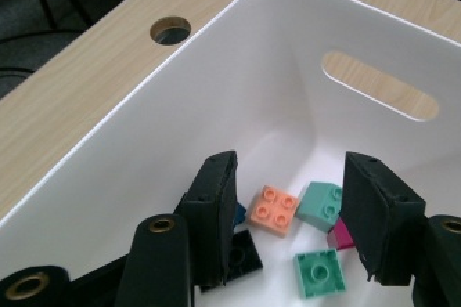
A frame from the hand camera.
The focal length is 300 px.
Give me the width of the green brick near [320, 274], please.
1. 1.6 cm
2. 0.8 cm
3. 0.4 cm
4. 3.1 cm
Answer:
4.
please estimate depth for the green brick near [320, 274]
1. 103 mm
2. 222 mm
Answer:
2.
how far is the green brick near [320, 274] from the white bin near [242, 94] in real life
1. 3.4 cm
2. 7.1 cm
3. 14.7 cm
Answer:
3.
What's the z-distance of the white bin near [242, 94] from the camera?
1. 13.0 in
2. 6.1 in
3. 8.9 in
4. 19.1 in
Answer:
3.
